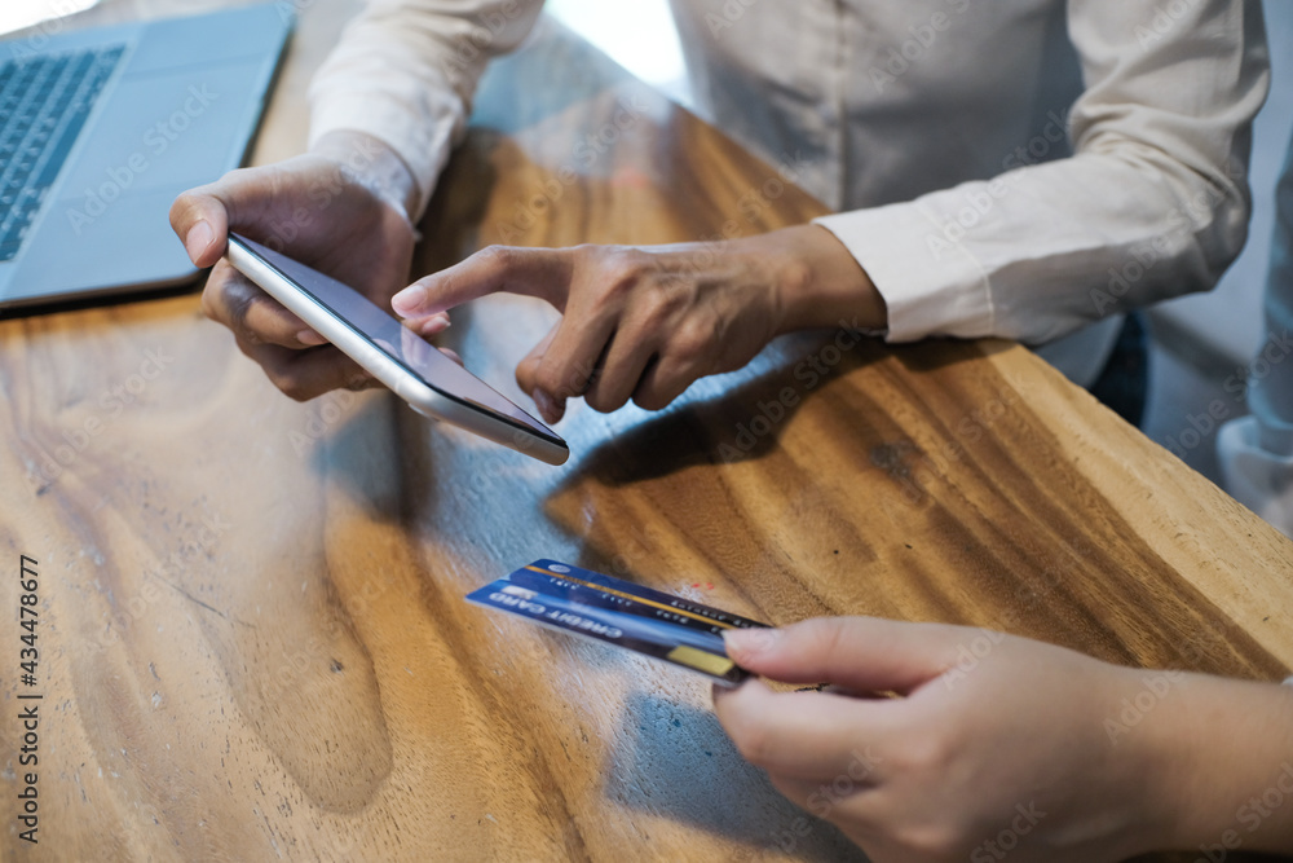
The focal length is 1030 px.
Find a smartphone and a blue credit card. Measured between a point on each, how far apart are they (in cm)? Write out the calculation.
Smartphone: pixel (396, 352), depth ≈ 34.4 cm
Blue credit card: pixel (619, 615), depth ≈ 28.7 cm
Difference across the image ≈ 10.9 cm
Depth difference = 34.4 − 28.7 = 5.7 cm
Distance = √(difference across the image² + depth difference²) = √(10.9² + 5.7²) = 12.3 cm
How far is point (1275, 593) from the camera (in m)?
0.333
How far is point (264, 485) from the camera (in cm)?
41.3
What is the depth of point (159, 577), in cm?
38.0
